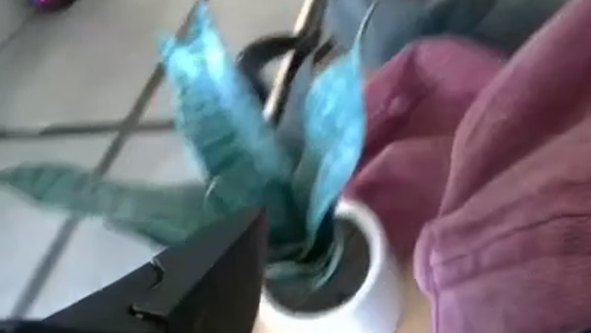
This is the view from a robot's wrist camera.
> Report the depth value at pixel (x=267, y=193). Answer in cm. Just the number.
27.5
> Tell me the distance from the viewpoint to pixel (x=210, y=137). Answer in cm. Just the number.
25.9
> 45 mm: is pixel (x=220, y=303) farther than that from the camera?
yep
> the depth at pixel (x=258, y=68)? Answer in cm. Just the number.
62.3
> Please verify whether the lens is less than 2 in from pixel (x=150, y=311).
nope
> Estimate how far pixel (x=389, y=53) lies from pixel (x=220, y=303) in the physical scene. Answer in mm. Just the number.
454
